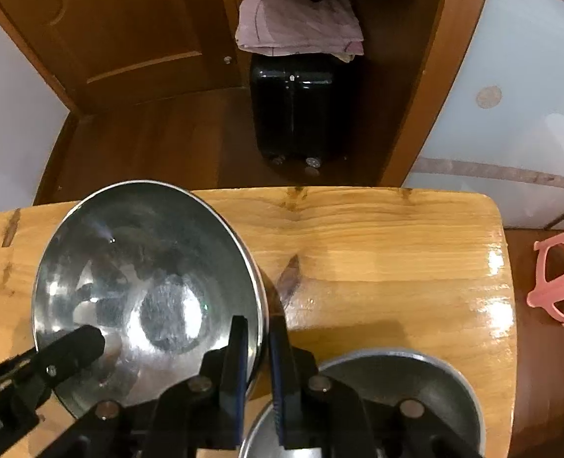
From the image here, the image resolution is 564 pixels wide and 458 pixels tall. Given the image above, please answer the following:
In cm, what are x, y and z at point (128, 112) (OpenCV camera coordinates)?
(-67.4, -53.7, 115.6)

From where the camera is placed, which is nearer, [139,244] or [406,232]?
[139,244]

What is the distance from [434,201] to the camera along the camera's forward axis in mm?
195

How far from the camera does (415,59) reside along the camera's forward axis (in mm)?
341

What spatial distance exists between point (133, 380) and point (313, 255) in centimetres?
13.0

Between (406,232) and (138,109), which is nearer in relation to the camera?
(406,232)

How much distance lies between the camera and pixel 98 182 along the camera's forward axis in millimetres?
1027

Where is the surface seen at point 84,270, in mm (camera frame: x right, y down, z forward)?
(-107, 22, 138)

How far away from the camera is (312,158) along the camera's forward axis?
92.7cm

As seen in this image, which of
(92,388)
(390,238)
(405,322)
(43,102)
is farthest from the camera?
(43,102)

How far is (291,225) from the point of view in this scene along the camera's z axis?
0.194m

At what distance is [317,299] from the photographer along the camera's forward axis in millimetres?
175

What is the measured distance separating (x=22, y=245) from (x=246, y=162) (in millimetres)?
838

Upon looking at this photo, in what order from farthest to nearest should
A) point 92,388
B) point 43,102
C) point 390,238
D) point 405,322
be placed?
point 43,102
point 390,238
point 405,322
point 92,388

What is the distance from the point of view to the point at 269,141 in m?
0.854

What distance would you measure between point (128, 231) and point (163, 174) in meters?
0.950

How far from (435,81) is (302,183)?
0.637m

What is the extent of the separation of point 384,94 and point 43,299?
57.7 cm

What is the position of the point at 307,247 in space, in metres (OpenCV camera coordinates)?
(0.016, 0.011, 0.187)

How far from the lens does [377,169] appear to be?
0.616 meters

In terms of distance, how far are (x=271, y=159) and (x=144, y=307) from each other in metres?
0.876

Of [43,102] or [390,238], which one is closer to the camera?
[390,238]

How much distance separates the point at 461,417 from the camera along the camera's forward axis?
99 mm
